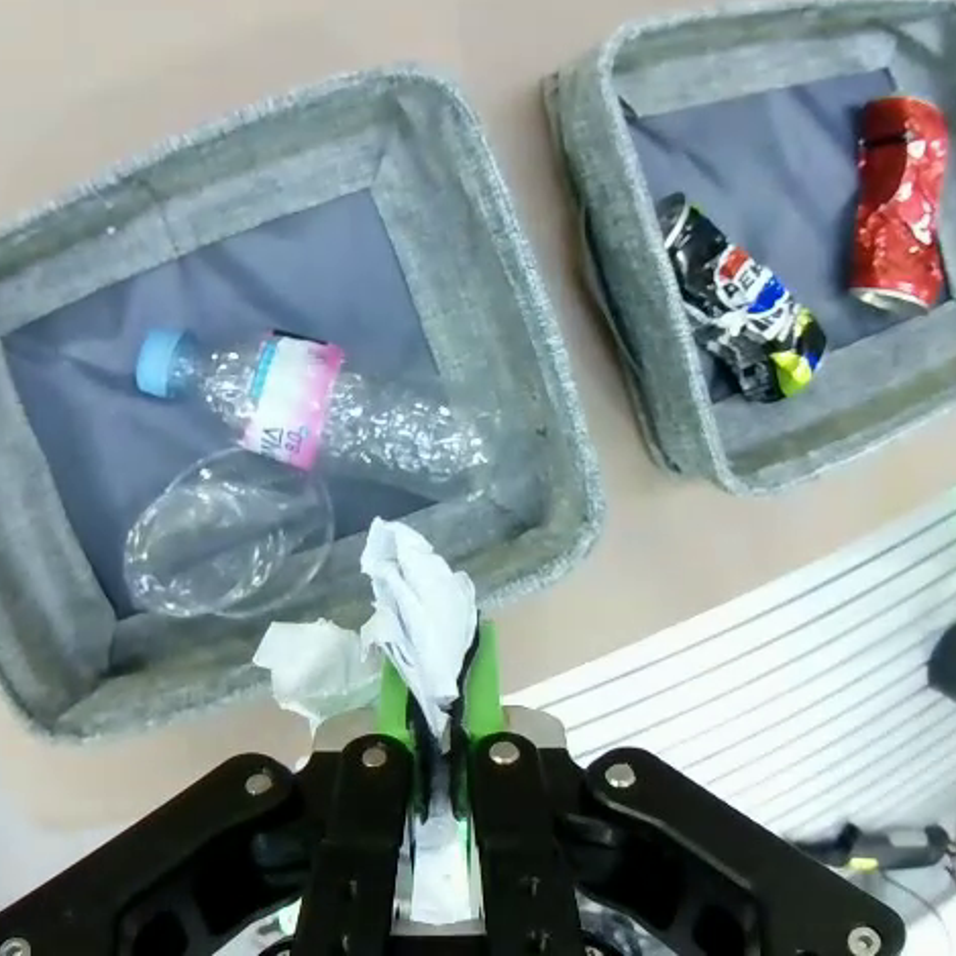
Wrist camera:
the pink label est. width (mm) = 33
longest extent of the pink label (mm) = 53
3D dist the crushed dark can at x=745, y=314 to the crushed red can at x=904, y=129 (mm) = 160
